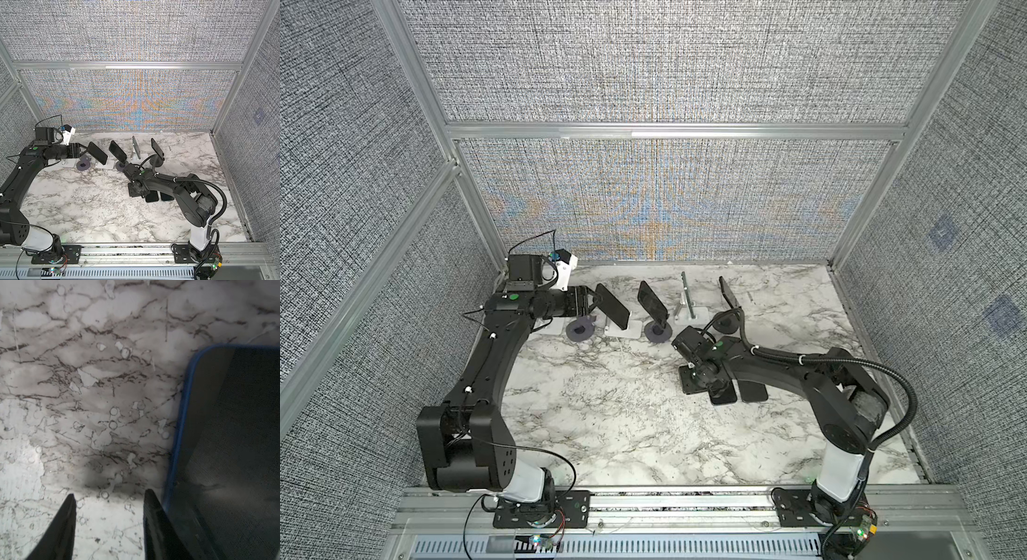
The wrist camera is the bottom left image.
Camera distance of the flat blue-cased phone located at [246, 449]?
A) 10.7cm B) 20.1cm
A
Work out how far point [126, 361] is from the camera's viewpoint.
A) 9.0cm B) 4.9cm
A
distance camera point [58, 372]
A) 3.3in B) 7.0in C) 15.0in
A
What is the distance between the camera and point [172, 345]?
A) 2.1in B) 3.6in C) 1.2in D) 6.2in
B
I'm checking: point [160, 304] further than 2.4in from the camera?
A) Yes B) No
A
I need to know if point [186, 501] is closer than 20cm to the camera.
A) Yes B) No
A
